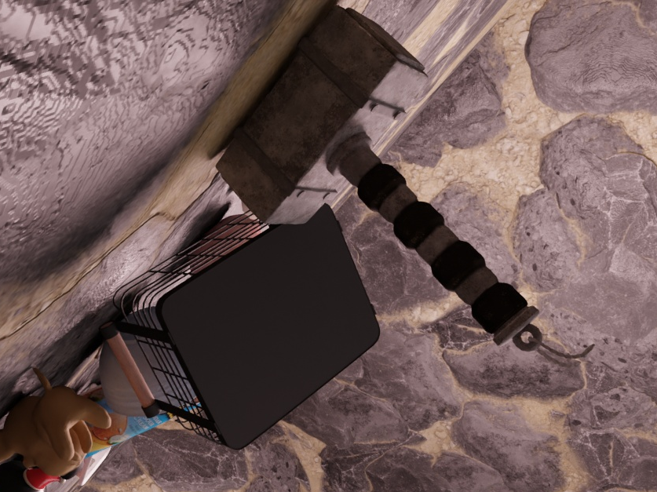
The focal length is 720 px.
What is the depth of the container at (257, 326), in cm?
72.1
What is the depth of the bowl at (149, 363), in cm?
82.2
